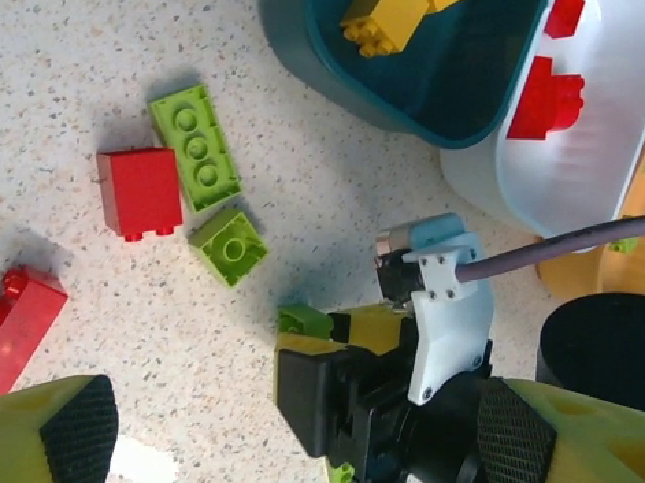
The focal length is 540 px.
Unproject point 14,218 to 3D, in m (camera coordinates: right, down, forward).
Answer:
(-0.149, -0.011, 0.247)

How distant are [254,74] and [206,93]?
4.0 centimetres

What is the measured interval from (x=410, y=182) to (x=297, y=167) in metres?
0.097

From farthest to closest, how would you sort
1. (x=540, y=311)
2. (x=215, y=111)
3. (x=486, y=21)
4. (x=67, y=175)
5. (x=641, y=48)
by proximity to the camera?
1. (x=540, y=311)
2. (x=641, y=48)
3. (x=486, y=21)
4. (x=215, y=111)
5. (x=67, y=175)

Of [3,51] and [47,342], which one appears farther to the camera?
[47,342]

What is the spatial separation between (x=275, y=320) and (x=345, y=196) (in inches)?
3.71

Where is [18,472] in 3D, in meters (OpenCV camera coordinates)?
(-0.036, 0.028, 0.063)

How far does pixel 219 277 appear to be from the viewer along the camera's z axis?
0.293m

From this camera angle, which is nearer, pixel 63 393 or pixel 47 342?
pixel 63 393

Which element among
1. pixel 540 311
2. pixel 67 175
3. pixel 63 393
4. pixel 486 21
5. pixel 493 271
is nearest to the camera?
pixel 63 393

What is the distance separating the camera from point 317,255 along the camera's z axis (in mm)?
354

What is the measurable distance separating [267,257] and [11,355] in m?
0.151

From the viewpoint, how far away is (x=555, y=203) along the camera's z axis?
0.462 m

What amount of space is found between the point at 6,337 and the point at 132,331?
73mm

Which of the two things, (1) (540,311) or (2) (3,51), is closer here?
(2) (3,51)

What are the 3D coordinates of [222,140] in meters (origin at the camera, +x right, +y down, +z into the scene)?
(-0.055, -0.056, 0.288)

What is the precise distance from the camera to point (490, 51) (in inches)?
13.65

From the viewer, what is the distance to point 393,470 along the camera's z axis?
0.261 m

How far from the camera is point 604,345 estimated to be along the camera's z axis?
0.572 feet

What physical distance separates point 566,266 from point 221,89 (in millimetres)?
326

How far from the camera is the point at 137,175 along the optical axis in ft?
0.810

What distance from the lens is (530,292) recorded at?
497 millimetres

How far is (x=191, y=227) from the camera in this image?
11.81 inches
